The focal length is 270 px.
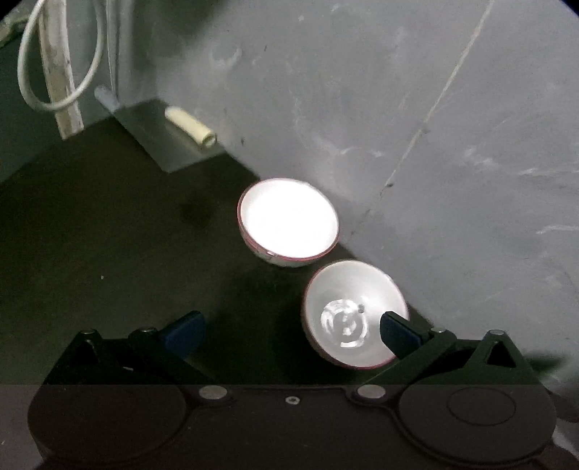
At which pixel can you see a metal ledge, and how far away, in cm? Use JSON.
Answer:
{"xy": [156, 137], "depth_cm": 29.2}

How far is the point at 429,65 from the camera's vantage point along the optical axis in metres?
0.138

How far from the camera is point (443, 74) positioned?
5.36 inches

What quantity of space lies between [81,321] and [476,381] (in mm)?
248

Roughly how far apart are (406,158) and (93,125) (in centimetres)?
41.9

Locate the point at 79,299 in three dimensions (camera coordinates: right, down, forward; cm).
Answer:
(-18.4, 4.4, 16.9)

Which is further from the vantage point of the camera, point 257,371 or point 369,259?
point 369,259

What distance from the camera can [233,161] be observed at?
308mm

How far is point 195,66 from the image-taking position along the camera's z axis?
267 mm

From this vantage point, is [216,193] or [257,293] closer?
[257,293]

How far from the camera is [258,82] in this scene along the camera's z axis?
237 millimetres

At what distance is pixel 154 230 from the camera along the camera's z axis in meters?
0.227

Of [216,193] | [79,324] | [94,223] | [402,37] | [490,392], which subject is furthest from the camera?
[216,193]

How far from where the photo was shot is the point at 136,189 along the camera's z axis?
0.247 metres

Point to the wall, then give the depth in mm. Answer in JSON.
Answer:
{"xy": [398, 109], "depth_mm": 174}

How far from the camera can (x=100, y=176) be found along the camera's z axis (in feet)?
0.794

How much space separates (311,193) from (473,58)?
0.187m

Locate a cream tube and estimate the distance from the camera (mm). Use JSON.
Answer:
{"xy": [192, 127], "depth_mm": 305}

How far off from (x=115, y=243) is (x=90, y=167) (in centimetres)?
13.0

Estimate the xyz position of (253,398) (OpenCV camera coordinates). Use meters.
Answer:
(-0.011, 0.036, 0.056)
